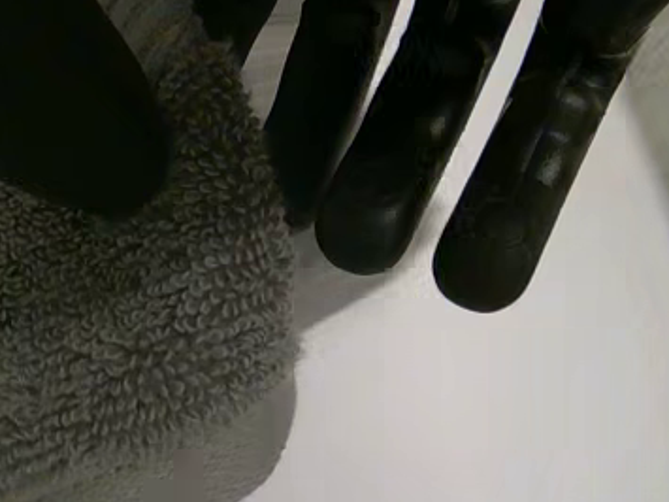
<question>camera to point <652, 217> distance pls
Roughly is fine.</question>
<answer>That's 25 in.</answer>
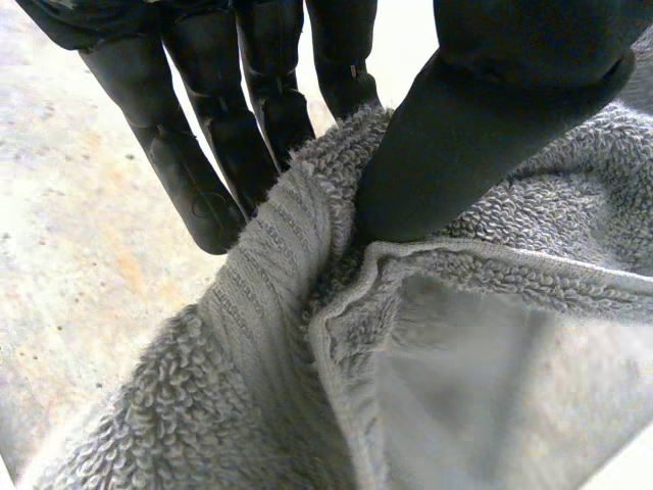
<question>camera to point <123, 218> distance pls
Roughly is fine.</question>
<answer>That's 23 in.</answer>
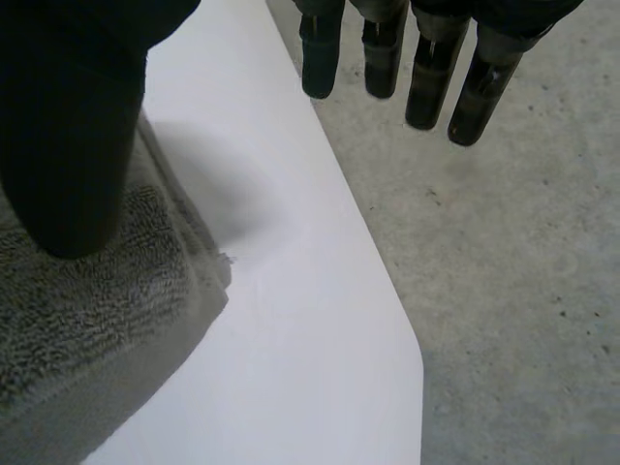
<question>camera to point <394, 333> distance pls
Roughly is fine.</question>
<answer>That's 21 in.</answer>
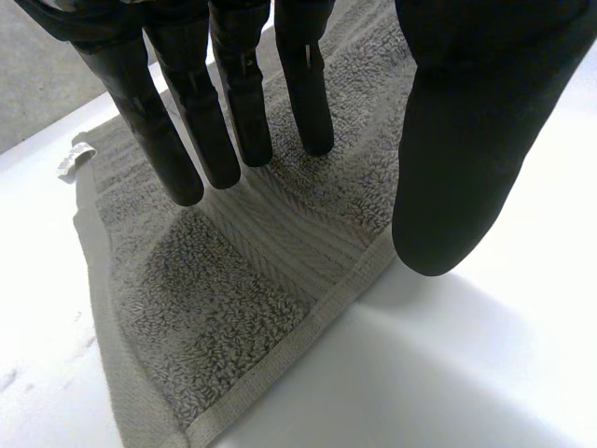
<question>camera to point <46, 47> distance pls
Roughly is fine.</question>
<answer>That's 23 in.</answer>
